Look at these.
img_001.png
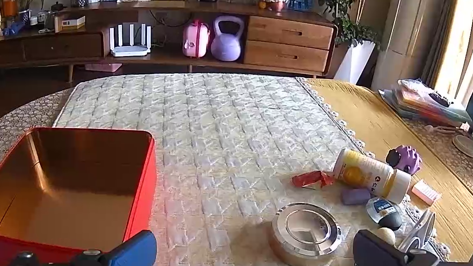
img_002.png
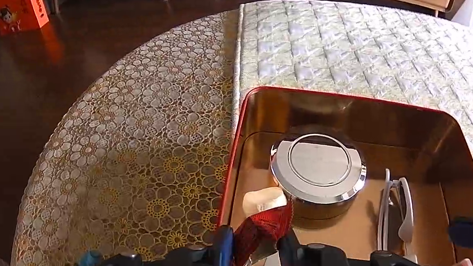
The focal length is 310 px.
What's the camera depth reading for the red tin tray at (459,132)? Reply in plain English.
The estimated depth of the red tin tray at (459,132) from the camera is 212 millimetres.

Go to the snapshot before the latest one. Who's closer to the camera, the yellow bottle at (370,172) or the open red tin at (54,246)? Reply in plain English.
Depth-wise, of the yellow bottle at (370,172) and the open red tin at (54,246), the nearer is the open red tin.

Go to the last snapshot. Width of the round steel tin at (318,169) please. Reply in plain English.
The round steel tin at (318,169) measures 71 millimetres across.

